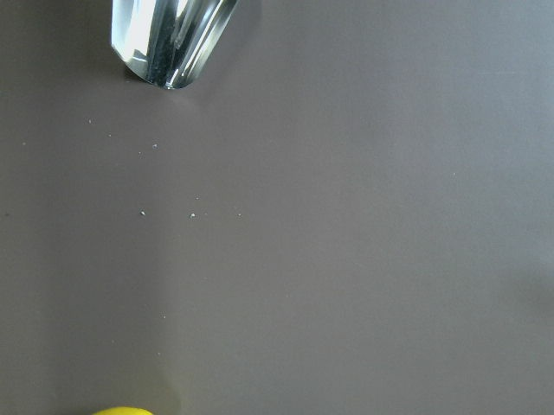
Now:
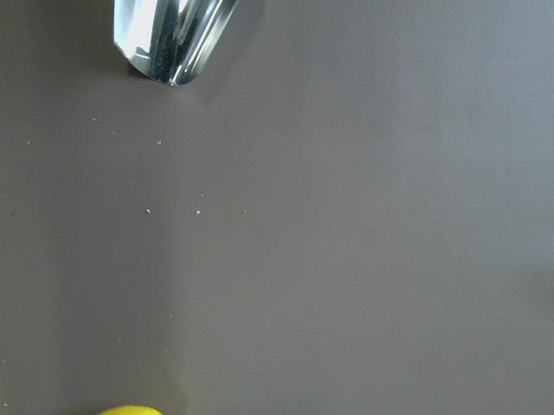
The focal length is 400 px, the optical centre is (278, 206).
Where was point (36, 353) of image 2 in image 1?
[28, 354]
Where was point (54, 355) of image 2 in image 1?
[46, 357]
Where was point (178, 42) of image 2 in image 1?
[176, 46]
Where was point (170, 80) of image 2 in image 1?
[167, 84]
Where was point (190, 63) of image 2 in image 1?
[186, 67]
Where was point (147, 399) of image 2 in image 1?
[139, 400]
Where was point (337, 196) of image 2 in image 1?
[330, 201]
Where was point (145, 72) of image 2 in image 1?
[142, 75]
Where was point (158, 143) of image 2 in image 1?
[154, 145]
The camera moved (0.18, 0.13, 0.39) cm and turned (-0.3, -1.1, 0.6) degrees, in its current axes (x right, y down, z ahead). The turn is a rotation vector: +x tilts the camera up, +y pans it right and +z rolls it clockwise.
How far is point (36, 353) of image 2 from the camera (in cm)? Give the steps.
In image 1: (28, 354)
Lens distortion: small
Without the rotation = (28, 354) rotated by (0.3, 1.1, -0.6) degrees = (41, 352)
Disparity in x = 41 - 36 = 5 px, too small to triangulate
Depth ≈ 32.7 cm
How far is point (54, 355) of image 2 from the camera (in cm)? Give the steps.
In image 1: (46, 357)
Lens distortion: small
Without the rotation = (46, 357) rotated by (0.3, 1.1, -0.6) degrees = (58, 355)
Disparity in x = 58 - 54 = 4 px, too small to triangulate
Depth ≈ 32.8 cm
